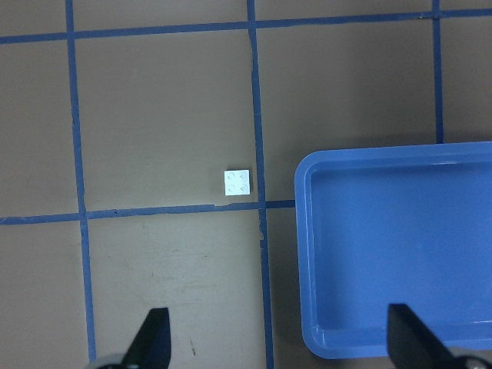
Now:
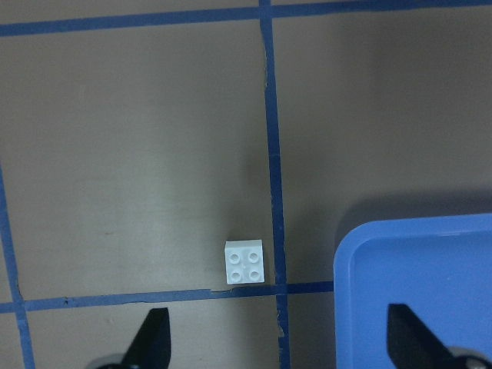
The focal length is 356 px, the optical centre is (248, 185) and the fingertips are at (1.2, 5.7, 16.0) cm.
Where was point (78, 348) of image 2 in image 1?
[121, 246]
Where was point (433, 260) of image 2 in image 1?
[365, 183]
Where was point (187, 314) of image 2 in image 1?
[198, 222]
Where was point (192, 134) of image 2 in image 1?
[203, 100]
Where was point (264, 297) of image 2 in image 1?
[250, 211]
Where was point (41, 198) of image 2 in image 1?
[104, 141]
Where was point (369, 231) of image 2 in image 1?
[318, 157]
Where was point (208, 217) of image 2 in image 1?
[213, 154]
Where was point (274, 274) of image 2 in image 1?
[257, 194]
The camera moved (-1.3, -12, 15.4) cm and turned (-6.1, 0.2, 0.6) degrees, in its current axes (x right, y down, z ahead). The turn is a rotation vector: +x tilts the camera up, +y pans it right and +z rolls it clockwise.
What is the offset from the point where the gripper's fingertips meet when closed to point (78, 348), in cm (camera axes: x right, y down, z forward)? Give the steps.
Match in image 1: (121, 246)
Lens distortion: small
Corrected for the turn = (121, 246) rotated by (6.1, -0.2, -0.6) degrees = (122, 209)
Parallax in y = 209 - 348 = -139 px
Pixels from centre = 209 - 185 = 24 px
Depth = (focal length × move down - pixels from centre × move ahead) / parallax = (356 × (-12) - 24 × 15.4) / (-139) = (-4272 - 369.6) / (-139) = -4641.6 / (-139) = 33.4 cm
Right of the camera = (x - centre x) × depth / focal length = (78 - 248) × 33.4 / 356 = -15.9 cm
Down from the camera = (y - centre y) × depth / focal length = (348 - 185) × 33.4 / 356 = 15.3 cm
Offset = (right, down, depth) - fingertips = (-15.9, 15.3, 33.4) - (1.2, 5.7, 16.0) = (-17.1, 9.6, 17.4) cm
Between the fingers? no
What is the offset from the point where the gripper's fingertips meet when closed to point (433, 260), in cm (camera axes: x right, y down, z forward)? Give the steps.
Match in image 1: (365, 183)
Lens distortion: small
Corrected for the turn = (365, 183) rotated by (6.1, -0.2, -0.6) degrees = (364, 144)
Parallax in y = 144 - 260 = -116 px
Pixels from centre = 144 - 185 = -41 px
Depth = (focal length × move down - pixels from centre × move ahead) / parallax = (356 × (-12) - (-41) × 15.4) / (-116) = (-4272 - (-631.4)) / (-116) = -3640.6 / (-116) = 31.4 cm
Right of the camera = (x - centre x) × depth / focal length = (433 - 248) × 31.4 / 356 = 16.3 cm
Down from the camera = (y - centre y) × depth / focal length = (260 - 185) × 31.4 / 356 = 6.6 cm
Offset = (right, down, depth) - fingertips = (16.3, 6.6, 31.4) - (1.2, 5.7, 16.0) = (15.1, 0.9, 15.4) cm
Between the fingers? no
